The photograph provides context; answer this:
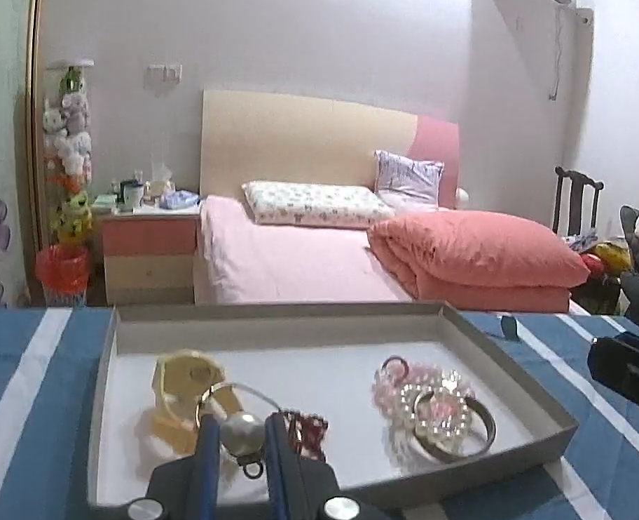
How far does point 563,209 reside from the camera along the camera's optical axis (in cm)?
253.0

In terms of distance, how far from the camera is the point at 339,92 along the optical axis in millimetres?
2233

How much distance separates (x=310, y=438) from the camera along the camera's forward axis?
259mm

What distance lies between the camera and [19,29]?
1442mm

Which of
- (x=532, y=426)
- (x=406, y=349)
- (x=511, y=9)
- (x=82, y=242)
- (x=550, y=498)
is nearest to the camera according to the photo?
(x=550, y=498)

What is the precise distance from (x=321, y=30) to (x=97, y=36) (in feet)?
3.76

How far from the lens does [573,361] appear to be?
435 mm

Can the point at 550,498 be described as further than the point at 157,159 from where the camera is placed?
No

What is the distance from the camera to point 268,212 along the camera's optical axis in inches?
71.56

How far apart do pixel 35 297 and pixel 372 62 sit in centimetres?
217.9

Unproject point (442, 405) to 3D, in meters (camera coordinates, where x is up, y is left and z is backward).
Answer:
(-0.103, -0.094, -0.297)

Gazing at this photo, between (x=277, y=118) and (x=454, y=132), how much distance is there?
1.06 metres

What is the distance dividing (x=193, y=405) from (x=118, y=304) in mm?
1857

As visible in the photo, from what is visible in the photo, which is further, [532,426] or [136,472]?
[532,426]

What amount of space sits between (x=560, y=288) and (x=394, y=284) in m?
0.62

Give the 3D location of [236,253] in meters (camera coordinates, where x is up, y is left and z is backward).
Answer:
(0.024, 0.285, -1.470)

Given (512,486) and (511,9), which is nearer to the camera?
(512,486)

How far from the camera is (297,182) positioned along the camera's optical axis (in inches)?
88.34

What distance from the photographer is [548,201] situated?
9.544 ft

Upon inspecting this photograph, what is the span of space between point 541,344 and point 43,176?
2.21 meters

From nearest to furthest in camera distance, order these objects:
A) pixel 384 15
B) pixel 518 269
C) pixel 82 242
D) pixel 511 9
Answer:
pixel 518 269 < pixel 82 242 < pixel 384 15 < pixel 511 9

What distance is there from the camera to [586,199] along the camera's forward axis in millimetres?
2550

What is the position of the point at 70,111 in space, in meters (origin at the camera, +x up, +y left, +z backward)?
(0.727, 1.096, -1.660)
